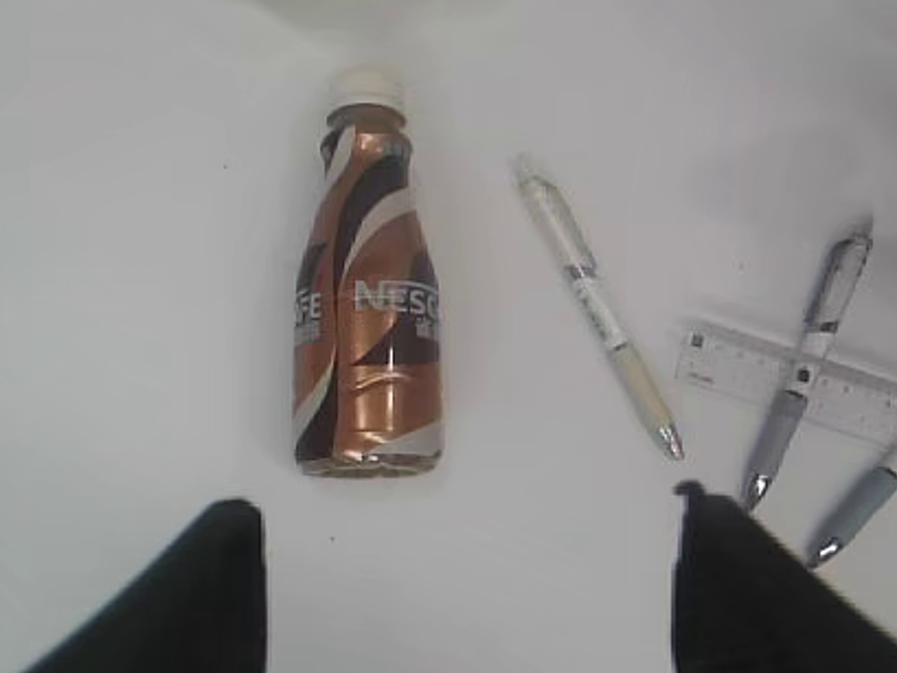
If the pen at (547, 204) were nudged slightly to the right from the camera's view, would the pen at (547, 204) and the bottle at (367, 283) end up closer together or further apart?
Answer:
further apart
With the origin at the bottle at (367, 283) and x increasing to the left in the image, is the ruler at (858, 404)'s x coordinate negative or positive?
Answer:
negative
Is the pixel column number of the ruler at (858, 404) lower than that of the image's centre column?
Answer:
no
